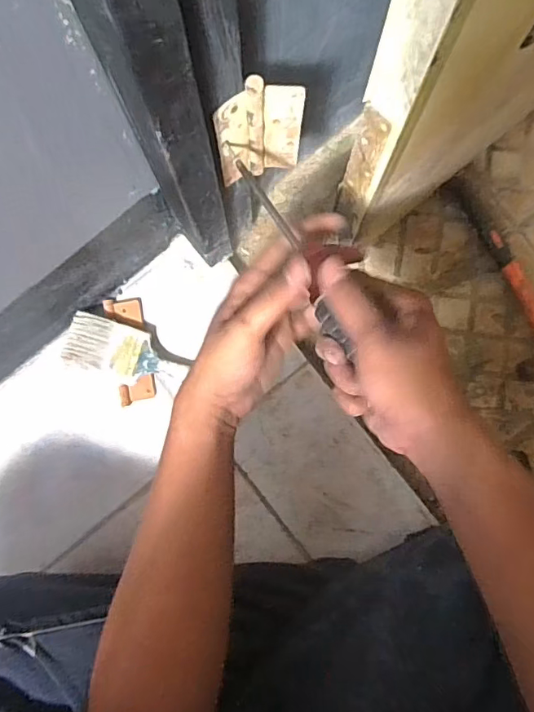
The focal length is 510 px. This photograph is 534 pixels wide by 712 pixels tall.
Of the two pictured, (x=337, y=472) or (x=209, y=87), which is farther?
(x=337, y=472)

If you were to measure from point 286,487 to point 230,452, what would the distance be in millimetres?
190

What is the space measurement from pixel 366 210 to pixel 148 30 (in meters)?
0.275

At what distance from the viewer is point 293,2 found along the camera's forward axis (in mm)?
363

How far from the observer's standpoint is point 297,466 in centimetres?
57.7

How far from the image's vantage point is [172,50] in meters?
0.252

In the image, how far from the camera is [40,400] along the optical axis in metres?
0.582

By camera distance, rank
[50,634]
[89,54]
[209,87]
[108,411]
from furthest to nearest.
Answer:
[108,411], [50,634], [209,87], [89,54]

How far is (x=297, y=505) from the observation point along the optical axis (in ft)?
1.880

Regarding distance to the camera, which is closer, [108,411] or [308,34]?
[308,34]

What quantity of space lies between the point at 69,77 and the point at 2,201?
0.095m

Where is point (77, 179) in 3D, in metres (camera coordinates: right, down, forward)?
(-0.144, -0.133, 0.381)

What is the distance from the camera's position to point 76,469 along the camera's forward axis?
577 millimetres

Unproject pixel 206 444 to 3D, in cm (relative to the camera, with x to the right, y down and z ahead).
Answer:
(-4.7, 6.8, 38.6)

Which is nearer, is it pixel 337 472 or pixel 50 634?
pixel 50 634

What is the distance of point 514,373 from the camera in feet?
2.010

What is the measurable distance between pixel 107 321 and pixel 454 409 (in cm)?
39.5

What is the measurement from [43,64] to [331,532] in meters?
0.501

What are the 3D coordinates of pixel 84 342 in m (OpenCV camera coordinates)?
(-0.204, -0.015, 0.558)

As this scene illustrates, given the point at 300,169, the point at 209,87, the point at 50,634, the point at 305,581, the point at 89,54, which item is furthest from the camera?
the point at 300,169

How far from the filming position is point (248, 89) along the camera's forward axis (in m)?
0.350

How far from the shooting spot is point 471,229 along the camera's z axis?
62.7 centimetres

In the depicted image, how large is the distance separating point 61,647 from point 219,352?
10.19 inches
